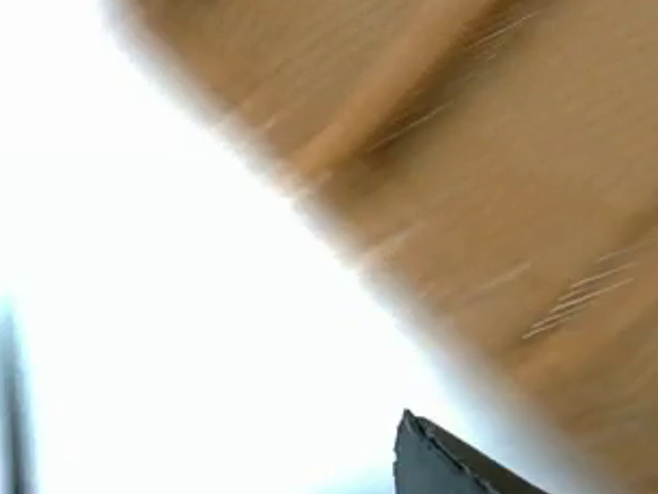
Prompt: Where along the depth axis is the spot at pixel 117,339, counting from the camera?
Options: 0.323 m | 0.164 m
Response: 0.323 m

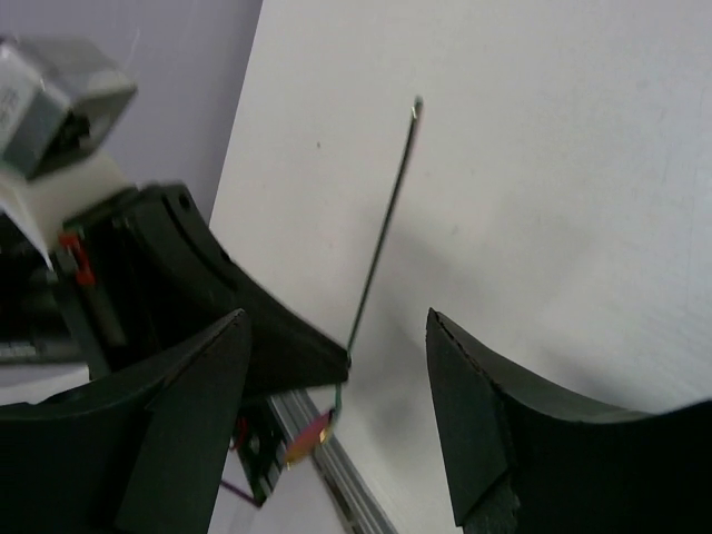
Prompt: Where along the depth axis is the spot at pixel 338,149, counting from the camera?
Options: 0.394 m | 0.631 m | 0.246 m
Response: 0.394 m

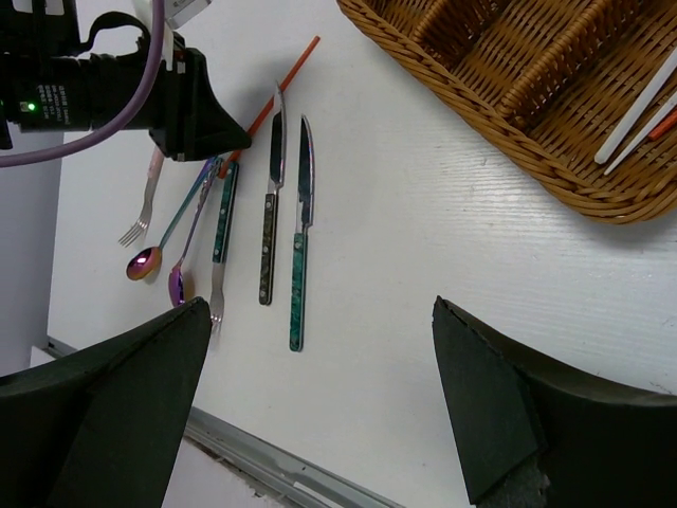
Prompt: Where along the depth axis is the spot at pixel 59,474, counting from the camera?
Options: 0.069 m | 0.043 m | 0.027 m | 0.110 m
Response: 0.069 m

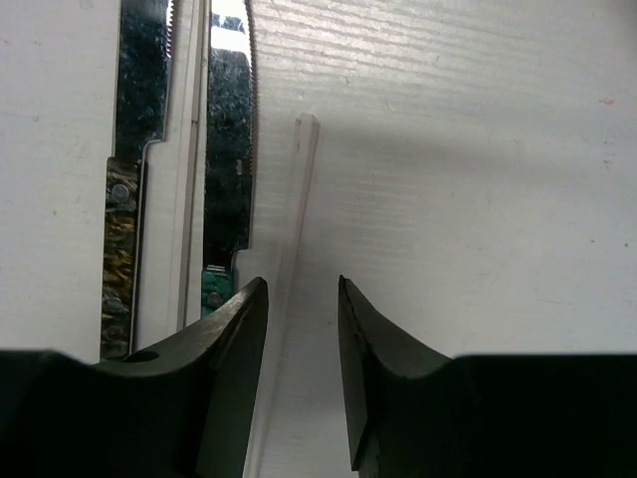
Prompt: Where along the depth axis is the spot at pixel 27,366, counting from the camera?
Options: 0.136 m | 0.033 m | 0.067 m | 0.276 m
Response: 0.033 m

